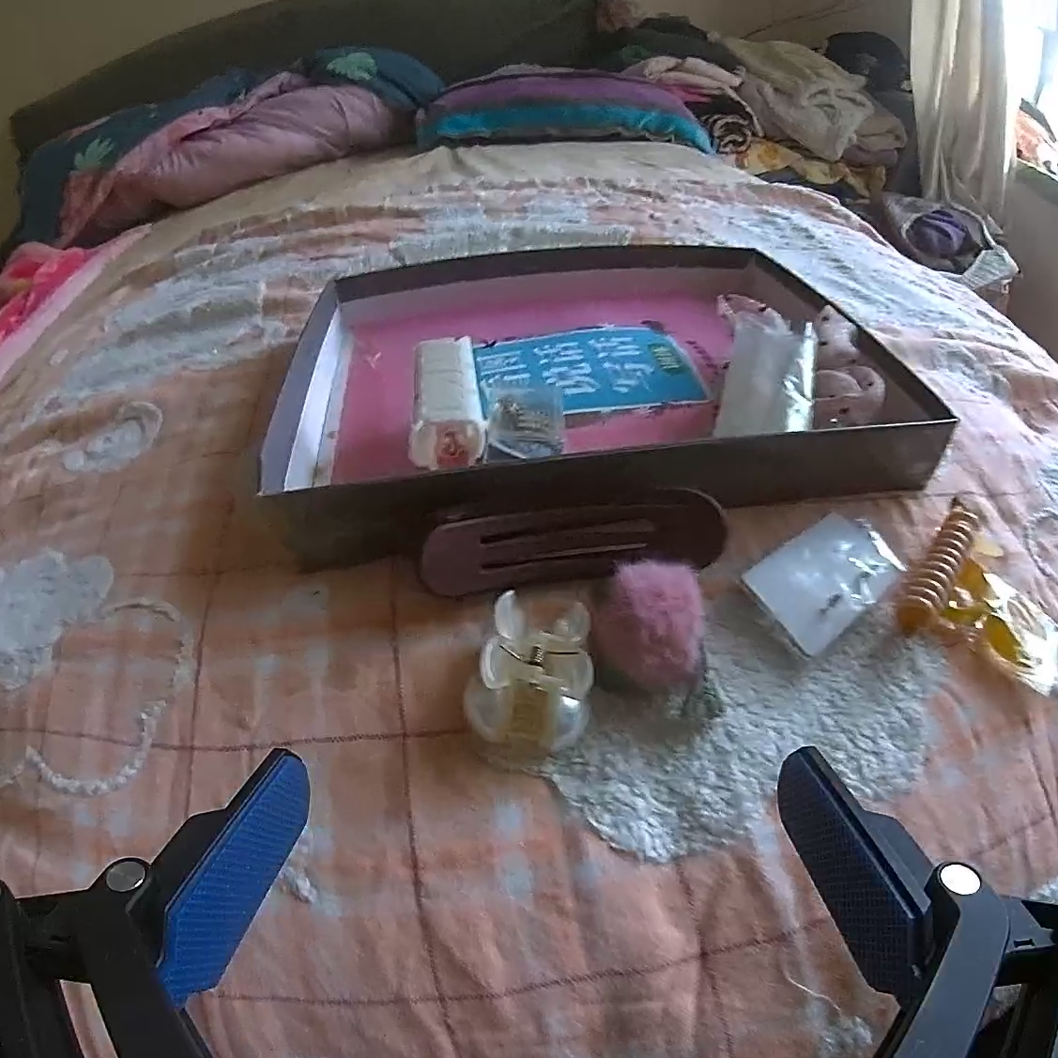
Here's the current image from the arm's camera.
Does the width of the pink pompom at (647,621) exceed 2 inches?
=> no
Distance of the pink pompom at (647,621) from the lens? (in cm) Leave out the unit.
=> 16.9
